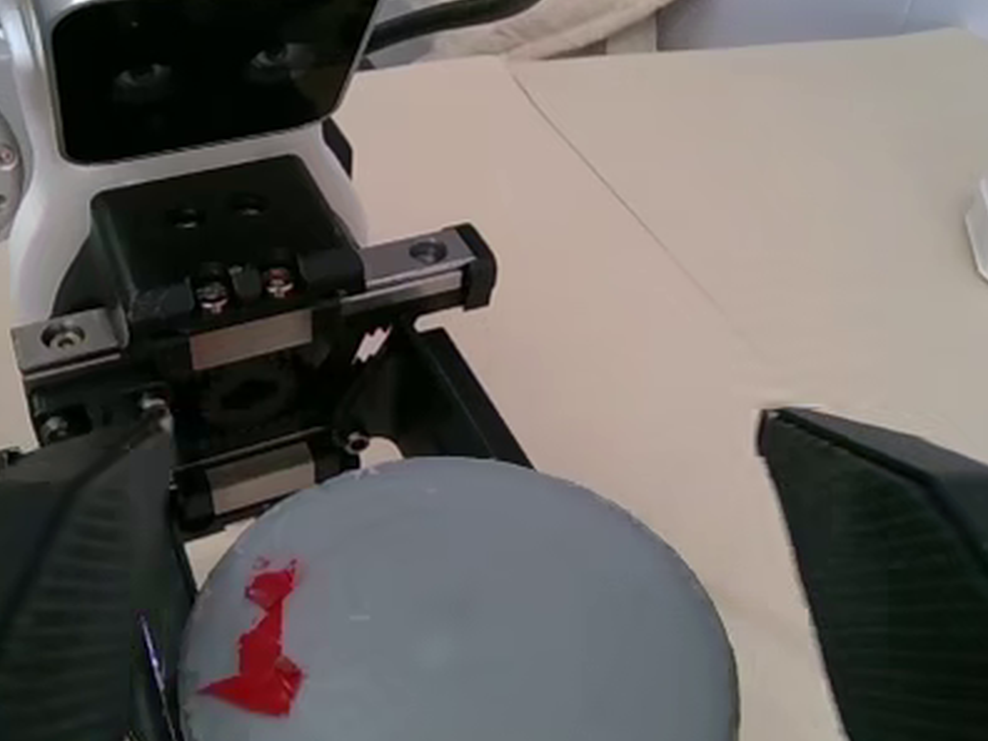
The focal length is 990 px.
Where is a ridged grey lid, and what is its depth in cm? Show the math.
Position in the image: (460, 707)
Endpoints: (180, 712), (739, 712)
Size in pixels = 739 − 180 = 559 px
Physical size ≈ 4.8 cm
Distance = focal length × physical size ÷ size in pixels = 990 × 4.8 ÷ 559 = 8.5 cm
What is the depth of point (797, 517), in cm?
9.7
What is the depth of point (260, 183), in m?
0.156
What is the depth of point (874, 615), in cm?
8.1
